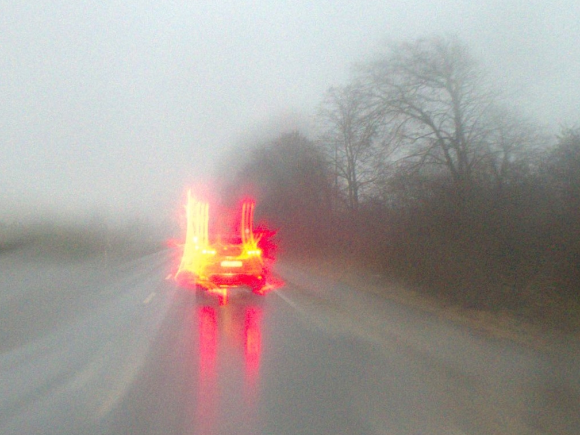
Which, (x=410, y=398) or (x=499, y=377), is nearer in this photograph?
(x=410, y=398)

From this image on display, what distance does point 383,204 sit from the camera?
1479 inches

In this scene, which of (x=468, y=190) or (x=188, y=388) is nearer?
(x=188, y=388)

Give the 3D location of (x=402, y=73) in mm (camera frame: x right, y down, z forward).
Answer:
(4762, -5825, 39941)

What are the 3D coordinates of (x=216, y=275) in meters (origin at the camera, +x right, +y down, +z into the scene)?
(-1.74, 1.32, 22.00)

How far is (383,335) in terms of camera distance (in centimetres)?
1548

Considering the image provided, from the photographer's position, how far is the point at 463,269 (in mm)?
25383

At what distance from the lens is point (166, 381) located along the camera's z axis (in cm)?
987

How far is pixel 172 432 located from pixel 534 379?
6157 mm

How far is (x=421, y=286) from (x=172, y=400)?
22.2 m

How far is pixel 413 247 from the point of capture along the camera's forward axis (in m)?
30.5

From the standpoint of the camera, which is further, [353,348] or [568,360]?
[568,360]

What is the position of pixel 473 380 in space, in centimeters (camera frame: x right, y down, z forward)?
(218, 184, 1115)

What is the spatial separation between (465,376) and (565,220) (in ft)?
25.1

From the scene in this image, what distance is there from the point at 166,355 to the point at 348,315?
768cm

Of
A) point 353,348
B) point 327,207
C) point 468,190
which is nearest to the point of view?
point 353,348

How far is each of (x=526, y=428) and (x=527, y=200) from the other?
1485cm

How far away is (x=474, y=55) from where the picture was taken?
39.7 metres

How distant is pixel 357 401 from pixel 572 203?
1029 cm

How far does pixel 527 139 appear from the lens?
37.9 m

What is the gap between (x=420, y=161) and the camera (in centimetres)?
3974

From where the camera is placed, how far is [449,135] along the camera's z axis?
40.6m

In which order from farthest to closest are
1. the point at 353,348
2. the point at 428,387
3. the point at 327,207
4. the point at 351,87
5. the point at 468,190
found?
the point at 327,207 → the point at 351,87 → the point at 468,190 → the point at 353,348 → the point at 428,387
